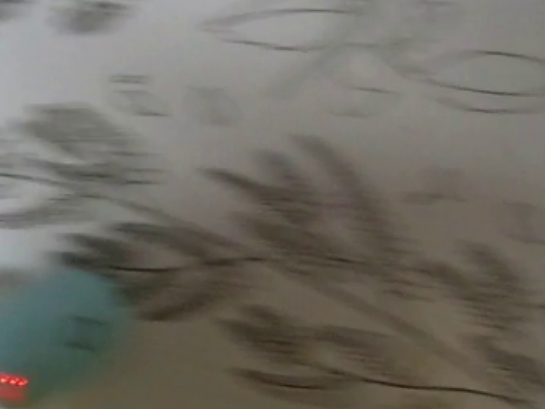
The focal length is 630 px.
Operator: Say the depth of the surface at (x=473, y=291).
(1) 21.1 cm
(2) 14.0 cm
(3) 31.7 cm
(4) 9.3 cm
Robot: 4
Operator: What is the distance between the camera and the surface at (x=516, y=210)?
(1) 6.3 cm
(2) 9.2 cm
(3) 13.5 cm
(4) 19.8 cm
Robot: 2
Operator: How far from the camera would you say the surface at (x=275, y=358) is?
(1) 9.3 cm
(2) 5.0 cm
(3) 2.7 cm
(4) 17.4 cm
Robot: 1
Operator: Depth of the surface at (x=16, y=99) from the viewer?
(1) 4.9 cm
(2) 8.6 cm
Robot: 2
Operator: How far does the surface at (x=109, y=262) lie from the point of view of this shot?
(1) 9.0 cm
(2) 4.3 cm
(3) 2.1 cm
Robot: 1
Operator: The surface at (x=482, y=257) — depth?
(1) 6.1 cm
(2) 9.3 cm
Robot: 2
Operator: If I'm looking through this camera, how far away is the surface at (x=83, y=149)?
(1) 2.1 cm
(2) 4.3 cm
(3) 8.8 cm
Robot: 3
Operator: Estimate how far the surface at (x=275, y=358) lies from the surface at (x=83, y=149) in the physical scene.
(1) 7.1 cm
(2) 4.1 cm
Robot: 2
